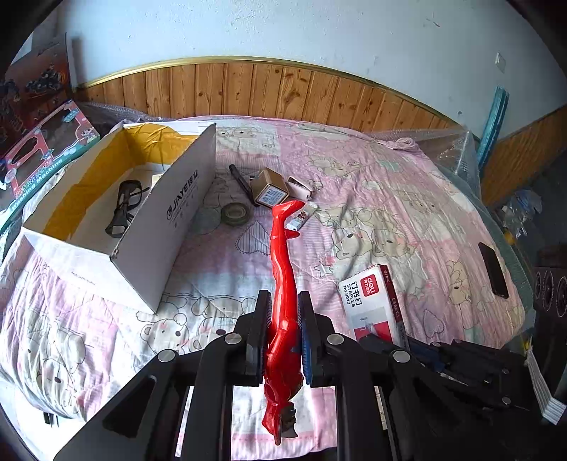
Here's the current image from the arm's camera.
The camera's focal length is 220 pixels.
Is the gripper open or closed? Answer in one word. Closed
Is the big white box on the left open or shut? Open
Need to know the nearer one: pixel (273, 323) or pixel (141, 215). It looks like pixel (273, 323) is nearer.
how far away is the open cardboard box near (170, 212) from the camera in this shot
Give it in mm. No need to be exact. Around 238 mm.
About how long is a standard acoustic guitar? About one metre
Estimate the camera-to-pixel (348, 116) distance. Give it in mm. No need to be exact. 650 mm or so.
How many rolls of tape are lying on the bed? There is one roll of tape on the bed.
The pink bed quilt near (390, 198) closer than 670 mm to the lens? Yes.
